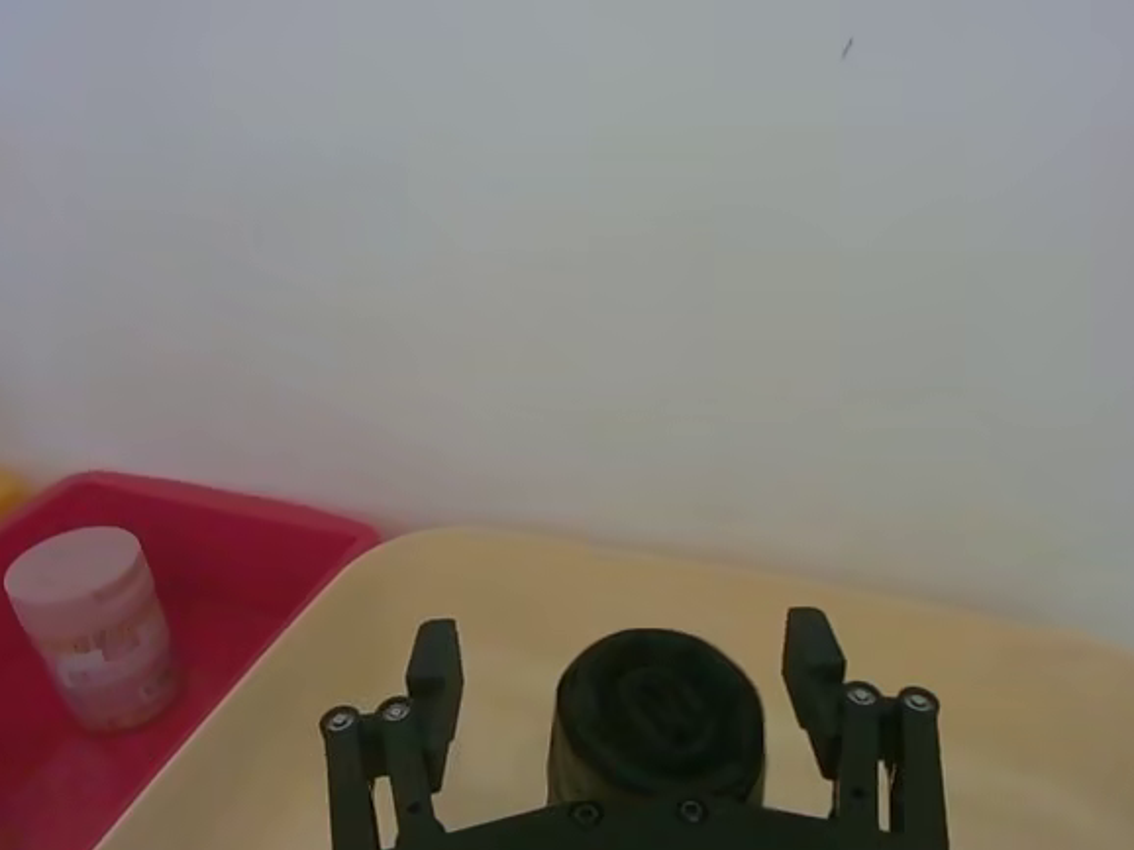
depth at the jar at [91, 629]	31 cm
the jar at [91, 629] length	9 cm
